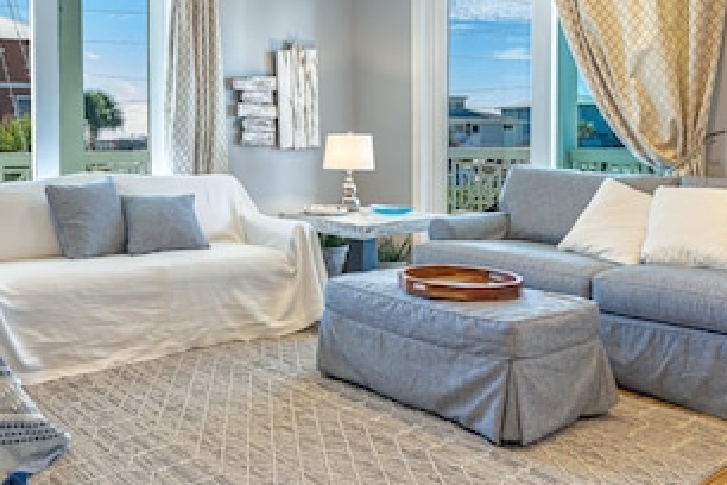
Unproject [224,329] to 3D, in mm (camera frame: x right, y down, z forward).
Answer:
(-709, 432, 3847)

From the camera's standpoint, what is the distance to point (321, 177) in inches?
219

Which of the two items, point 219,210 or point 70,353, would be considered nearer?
point 70,353

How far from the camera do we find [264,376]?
3384mm

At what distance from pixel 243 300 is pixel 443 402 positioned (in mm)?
1381

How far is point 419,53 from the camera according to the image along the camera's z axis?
5274 millimetres

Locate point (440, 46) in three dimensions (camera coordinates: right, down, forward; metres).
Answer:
(0.51, -1.34, 5.25)

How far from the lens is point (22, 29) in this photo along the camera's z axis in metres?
3.92

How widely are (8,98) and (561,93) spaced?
318 centimetres

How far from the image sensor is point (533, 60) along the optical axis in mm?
4741

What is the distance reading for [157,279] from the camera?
3.56 metres

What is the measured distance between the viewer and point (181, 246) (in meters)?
3.93

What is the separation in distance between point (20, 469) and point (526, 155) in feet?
11.5

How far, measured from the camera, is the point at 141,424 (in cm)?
278

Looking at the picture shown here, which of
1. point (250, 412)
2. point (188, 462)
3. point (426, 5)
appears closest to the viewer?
point (188, 462)

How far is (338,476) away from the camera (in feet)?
7.98

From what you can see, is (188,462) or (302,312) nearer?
(188,462)

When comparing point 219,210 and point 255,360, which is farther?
point 219,210

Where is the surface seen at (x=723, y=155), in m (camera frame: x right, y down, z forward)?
(1.75, -0.44, 4.02)

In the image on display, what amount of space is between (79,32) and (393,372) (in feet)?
8.79

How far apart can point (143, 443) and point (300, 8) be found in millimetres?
3518

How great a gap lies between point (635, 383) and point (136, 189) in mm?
2597

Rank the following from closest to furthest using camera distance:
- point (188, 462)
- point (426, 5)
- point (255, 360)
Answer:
1. point (188, 462)
2. point (255, 360)
3. point (426, 5)
